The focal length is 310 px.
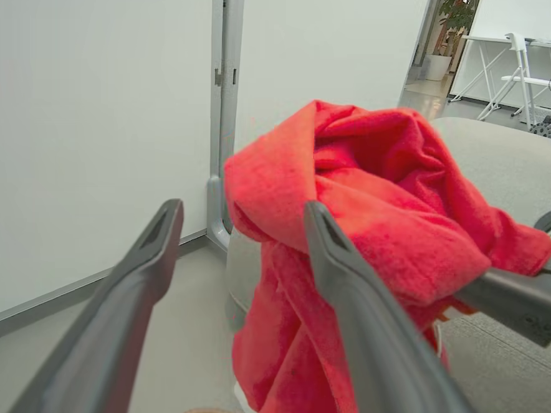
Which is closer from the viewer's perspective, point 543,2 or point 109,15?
point 109,15

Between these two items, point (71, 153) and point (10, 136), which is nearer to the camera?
point (10, 136)

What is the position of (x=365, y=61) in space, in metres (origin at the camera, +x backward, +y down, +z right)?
(-1.065, -0.497, 0.307)

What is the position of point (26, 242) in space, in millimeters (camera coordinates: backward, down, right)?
(-503, 69, -457)

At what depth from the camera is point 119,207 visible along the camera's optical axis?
0.62m

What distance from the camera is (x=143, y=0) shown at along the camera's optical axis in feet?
1.57

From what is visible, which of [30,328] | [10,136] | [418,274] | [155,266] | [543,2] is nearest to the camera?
[155,266]

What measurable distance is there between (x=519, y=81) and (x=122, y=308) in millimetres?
3878

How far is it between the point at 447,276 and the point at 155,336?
637 millimetres

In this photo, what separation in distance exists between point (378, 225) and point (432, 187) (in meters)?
0.06

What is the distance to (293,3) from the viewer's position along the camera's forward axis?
72.7 cm

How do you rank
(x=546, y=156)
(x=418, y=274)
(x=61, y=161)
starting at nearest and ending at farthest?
(x=418, y=274)
(x=61, y=161)
(x=546, y=156)

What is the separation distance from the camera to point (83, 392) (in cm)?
5.0

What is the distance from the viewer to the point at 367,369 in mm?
65

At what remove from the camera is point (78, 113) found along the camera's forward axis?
0.48 m

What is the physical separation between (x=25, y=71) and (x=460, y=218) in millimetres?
561

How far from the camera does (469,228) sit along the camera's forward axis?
0.16 metres

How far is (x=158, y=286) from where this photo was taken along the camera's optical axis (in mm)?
81

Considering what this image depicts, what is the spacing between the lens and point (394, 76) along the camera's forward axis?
4.136ft

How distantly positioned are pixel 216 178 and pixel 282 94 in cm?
29.8

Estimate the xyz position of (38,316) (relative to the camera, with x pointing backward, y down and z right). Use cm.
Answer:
(-60.4, 24.3, -51.5)

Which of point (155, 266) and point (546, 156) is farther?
point (546, 156)

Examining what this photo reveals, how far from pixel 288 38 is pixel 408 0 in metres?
0.62
